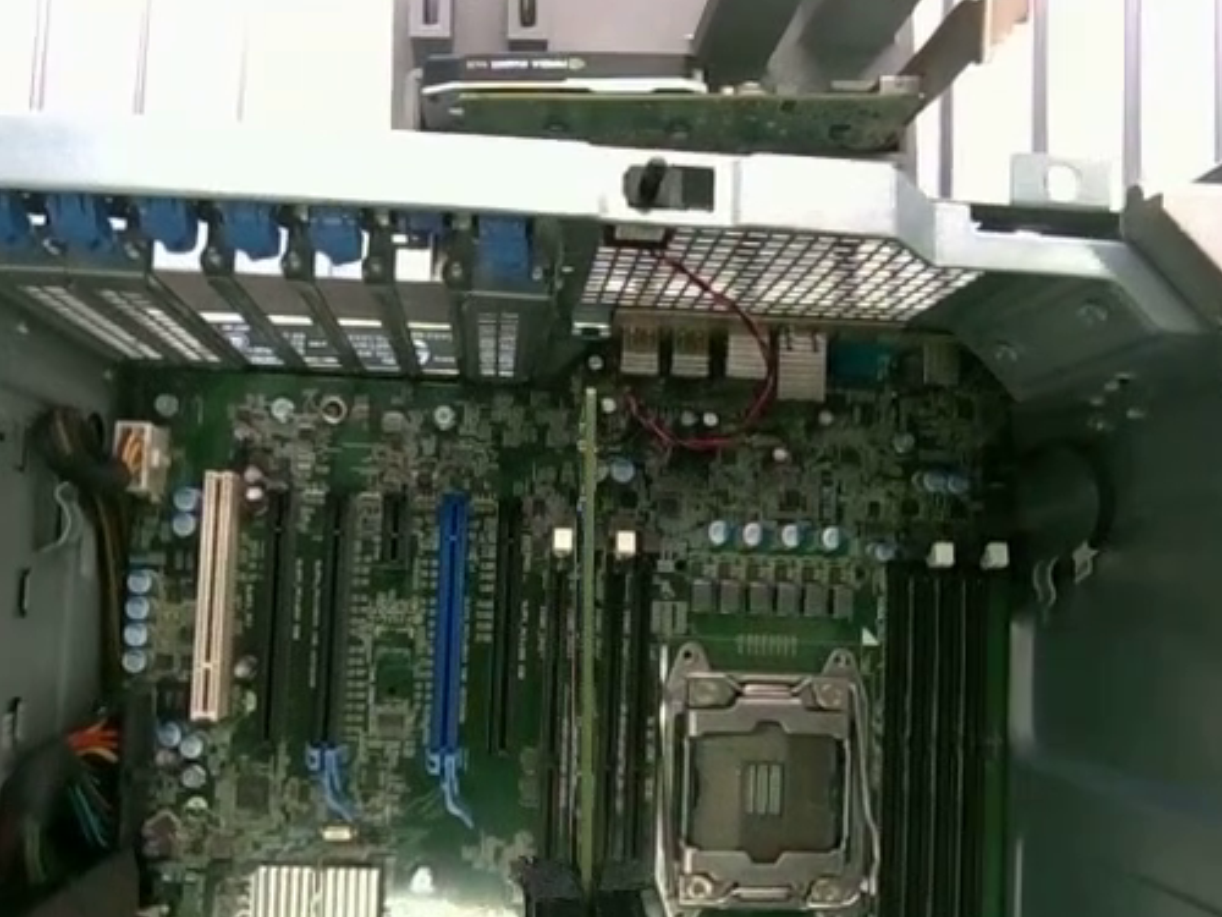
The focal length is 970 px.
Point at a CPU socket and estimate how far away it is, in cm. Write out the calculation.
Pixel: (763, 795)
Endpoints: (767, 676), (767, 908)
Size in the image = 908 − 676 = 232 px
Real size ≈ 8.2 cm
Distance = focal length × real size ÷ size in the image = 970 × 8.2 ÷ 232 = 34.3 cm
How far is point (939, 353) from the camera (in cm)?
33.5
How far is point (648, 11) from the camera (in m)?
0.376
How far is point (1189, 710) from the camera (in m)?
0.256
